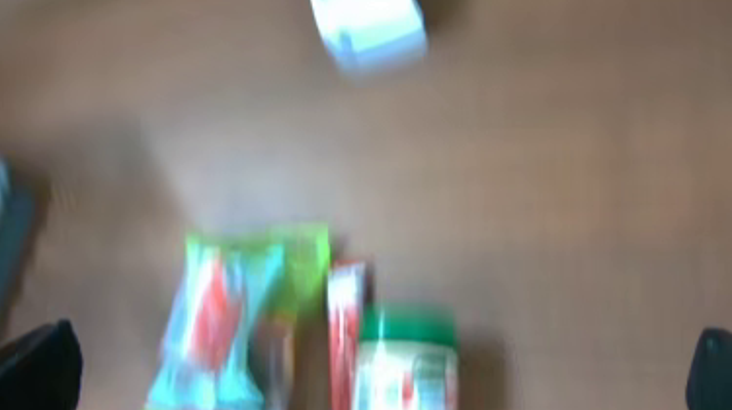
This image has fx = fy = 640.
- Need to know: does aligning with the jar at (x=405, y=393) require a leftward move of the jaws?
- No.
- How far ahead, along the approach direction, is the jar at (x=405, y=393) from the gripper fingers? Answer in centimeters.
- 20.2 centimeters ahead.
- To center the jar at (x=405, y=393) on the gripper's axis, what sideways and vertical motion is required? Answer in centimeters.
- The gripper should go 1.1 centimeters to the right and 22.8 centimeters down.
